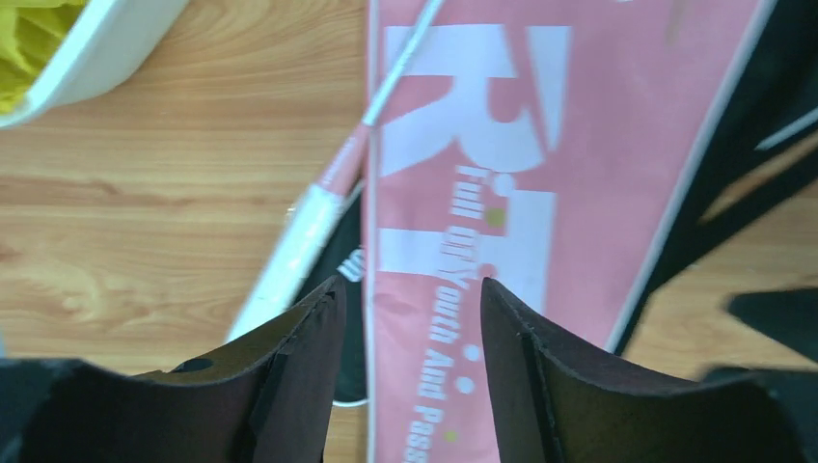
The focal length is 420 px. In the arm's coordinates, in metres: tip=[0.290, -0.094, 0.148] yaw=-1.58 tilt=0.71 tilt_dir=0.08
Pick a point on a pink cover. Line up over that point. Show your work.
Pink cover: pixel (540, 137)
Going straight down, the gripper lands at: (426, 233)
Gap right in the image ≈ 0.063 m
Gap up in the image ≈ 0.057 m
Image right, in the arm's axes = (cos(yaw), sin(yaw)) = (cos(-1.58), sin(-1.58)) = (-0.009, -1.000)
Image up, in the arm's axes = (-sin(yaw), cos(yaw)) = (1.000, -0.009)
Move = gap right × image right + gap up × image up = 0.063 × (-0.009, -1.000) + 0.057 × (1.000, -0.009) = (0.056, -0.064) m
Target = tip + move = (0.290, -0.094) + (0.056, -0.064) = (0.346, -0.158) m
Length of the move = √(0.056² + (-0.064)²) = 0.085 m
Lined up before moving (within 0.02 m)? 0.085 ≥ 0.02, so no
